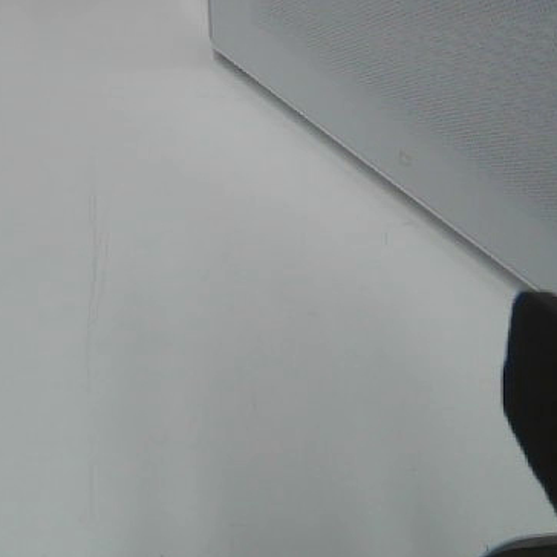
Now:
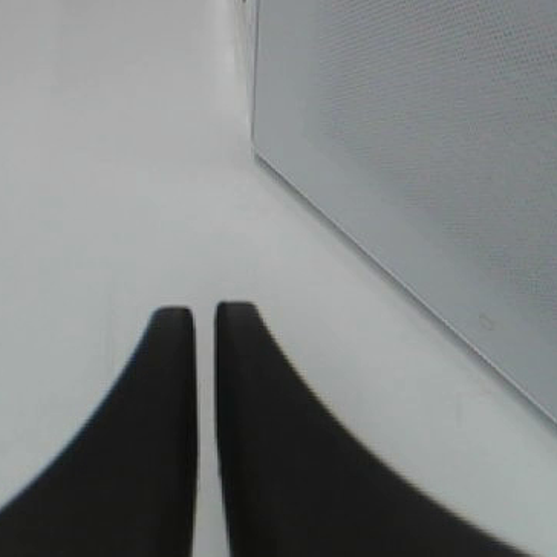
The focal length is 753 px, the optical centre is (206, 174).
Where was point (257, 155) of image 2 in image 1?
[216, 51]
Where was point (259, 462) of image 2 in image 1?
on the gripper
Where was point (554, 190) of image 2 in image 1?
[439, 20]
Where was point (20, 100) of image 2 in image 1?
[3, 19]
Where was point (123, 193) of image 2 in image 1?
[98, 89]
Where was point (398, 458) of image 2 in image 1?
[333, 272]
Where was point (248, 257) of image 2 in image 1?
[208, 133]
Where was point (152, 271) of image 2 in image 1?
[125, 148]
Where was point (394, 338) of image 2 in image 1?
[332, 187]
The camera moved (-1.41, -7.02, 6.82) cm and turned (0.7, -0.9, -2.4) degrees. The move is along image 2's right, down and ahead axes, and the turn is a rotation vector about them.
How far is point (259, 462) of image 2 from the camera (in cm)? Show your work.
In image 1: it moves with the camera, so can't triangulate
Depth: about 7.5 cm
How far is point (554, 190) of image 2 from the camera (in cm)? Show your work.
In image 1: (439, 20)
Lens distortion: small
Corrected for the turn = (439, 20) rotated by (-0.7, 0.9, 2.4) degrees = (458, 39)
Parallax in y = 39 - 190 = -151 px
Pixels from centre = 39 - 174 = -135 px
Depth = (focal length * move down - pixels from centre * move ahead) / parallax = (753 * (-7.02) - (-135) * 6.82) / (-151) = (-5286.06 - (-920.7)) / (-151) = -4365.36 / (-151) = 28.9 cm
